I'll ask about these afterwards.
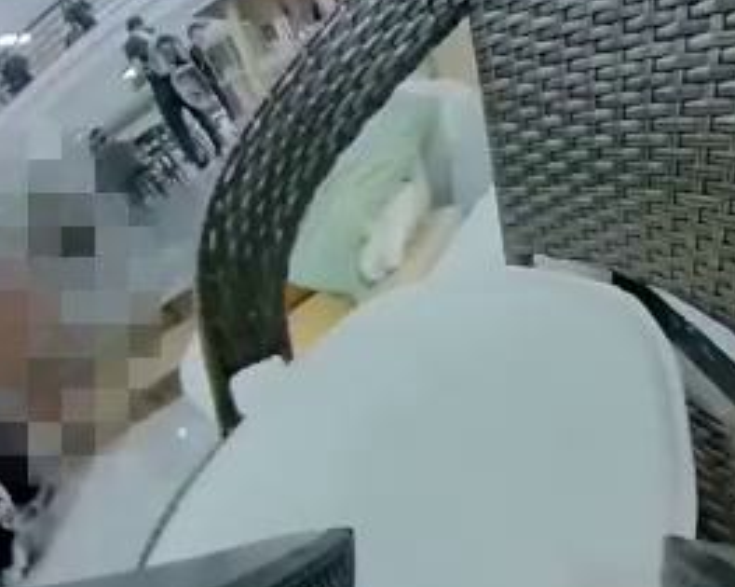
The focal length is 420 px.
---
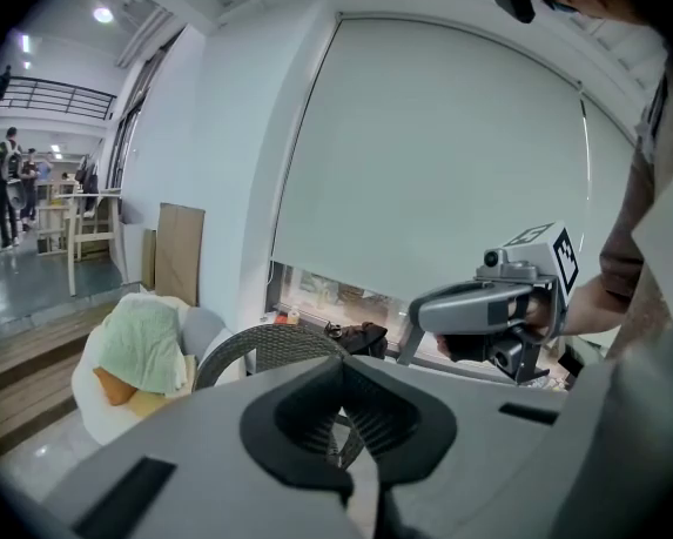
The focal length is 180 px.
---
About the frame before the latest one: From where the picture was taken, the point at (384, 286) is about 26.8 in away.
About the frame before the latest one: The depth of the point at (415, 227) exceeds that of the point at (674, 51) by 22.2 in.
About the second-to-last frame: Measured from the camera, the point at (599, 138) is 7.7 in away.
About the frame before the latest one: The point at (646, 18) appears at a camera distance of 5.7 in.
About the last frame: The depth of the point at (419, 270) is 31.0 in.
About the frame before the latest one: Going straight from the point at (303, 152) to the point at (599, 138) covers 9.1 in.
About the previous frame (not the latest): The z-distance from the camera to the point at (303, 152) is 13.6 in.
